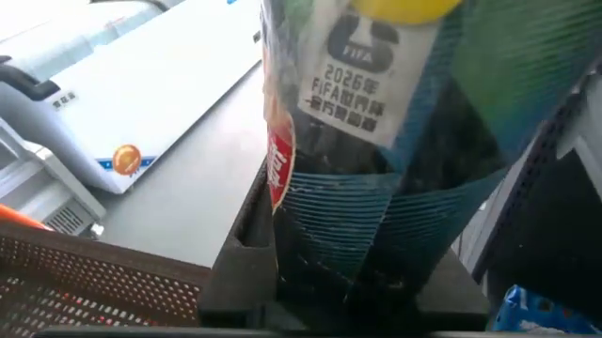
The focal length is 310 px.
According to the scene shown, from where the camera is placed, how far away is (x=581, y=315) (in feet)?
1.431

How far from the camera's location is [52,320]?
0.330m
